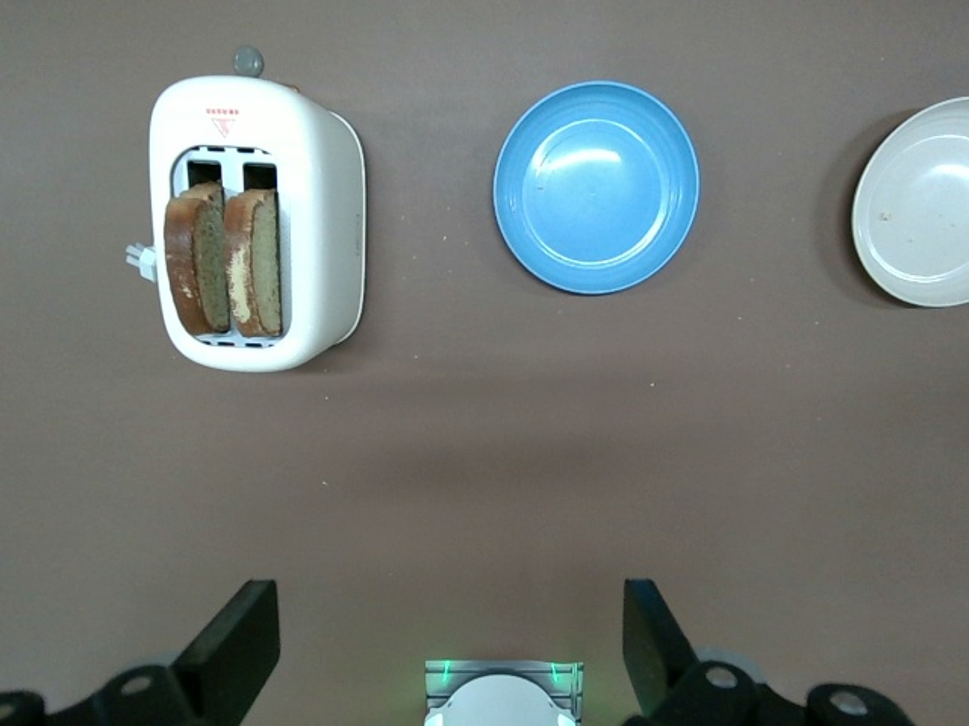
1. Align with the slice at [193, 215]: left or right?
Left.
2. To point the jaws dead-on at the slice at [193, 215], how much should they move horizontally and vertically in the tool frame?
19.1cm left, 14.6cm up.
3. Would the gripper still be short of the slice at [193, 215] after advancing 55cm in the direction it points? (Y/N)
N.
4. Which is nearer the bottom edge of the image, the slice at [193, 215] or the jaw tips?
The jaw tips.
